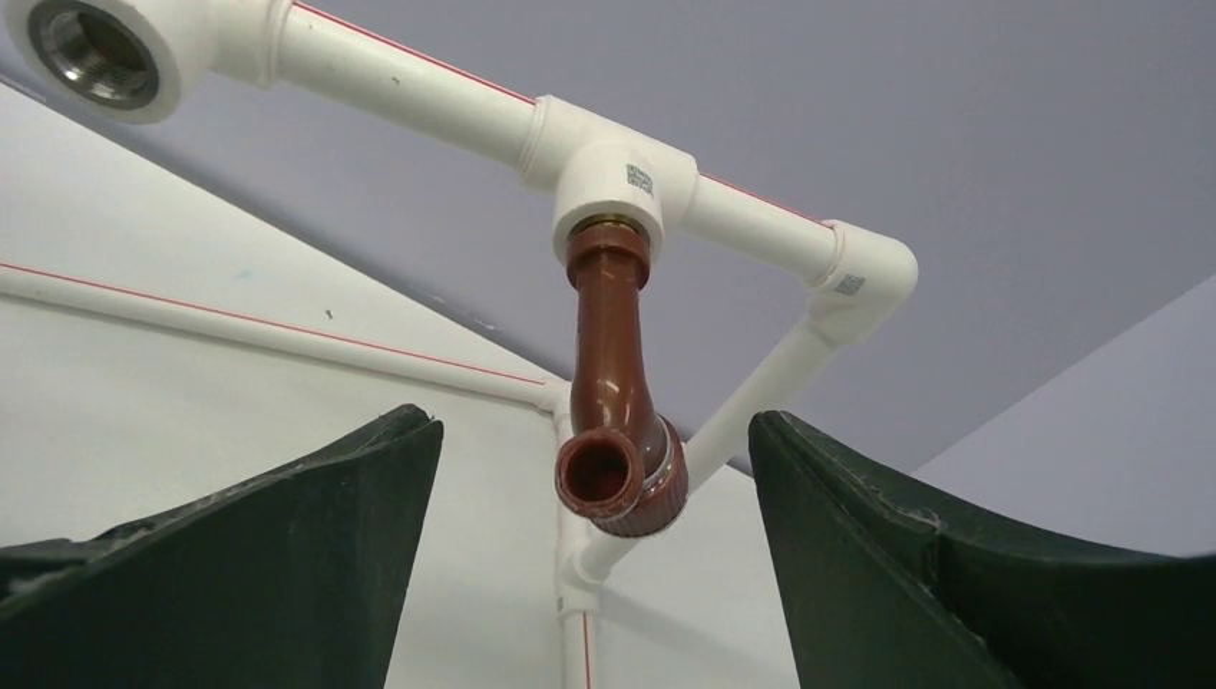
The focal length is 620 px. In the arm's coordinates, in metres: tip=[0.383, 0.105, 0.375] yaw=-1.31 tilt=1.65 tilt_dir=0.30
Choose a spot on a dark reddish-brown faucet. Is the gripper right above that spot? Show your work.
Dark reddish-brown faucet: pixel (623, 474)
Spot straight below the gripper: (590, 420)
Error right in the picture ≈ 0.009 m
Error up in the picture ≈ -0.012 m
Picture right, in the arm's axes = (cos(yaw), sin(yaw)) = (cos(-1.31), sin(-1.31)) = (0.258, -0.966)
Picture up, in the arm's axes = (-sin(yaw), cos(yaw)) = (0.966, 0.258)
Move = error right * picture right + error up * picture up = 0.009 * (0.258, -0.966) + (-0.012) * (0.966, 0.258) = (-0.009, -0.012) m
Target = tip + move = (0.383, 0.105) + (-0.009, -0.012) = (0.374, 0.093) m
Distance to move = sqrt((-0.009)^2 + (-0.012)^2) = 0.015 m
Lined up (within 0.02 m)? 0.015 < 0.02, so yes
